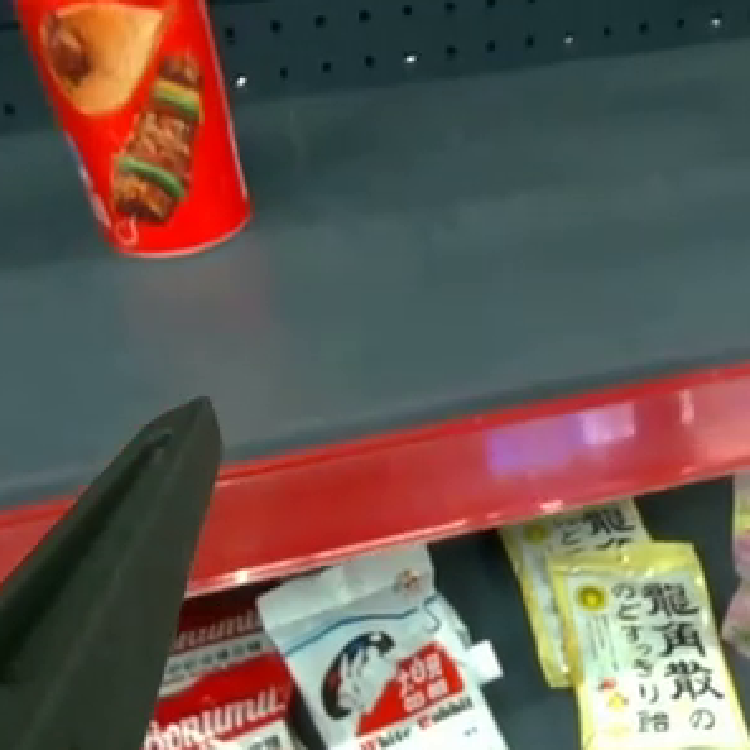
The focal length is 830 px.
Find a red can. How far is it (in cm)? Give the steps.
Position in the image: (125, 61)
Opposite edges: (67, 135), (225, 100)
Size in the image = √((225 - 67)² + (135 - 100)²) = 162 px
Real size ≈ 6.2 cm
Distance = focal length · real size / size in the image = 830 · 6.2 / 162 = 31.8 cm
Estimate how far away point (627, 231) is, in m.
0.354
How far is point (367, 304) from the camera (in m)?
0.322
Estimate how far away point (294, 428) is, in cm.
26.9
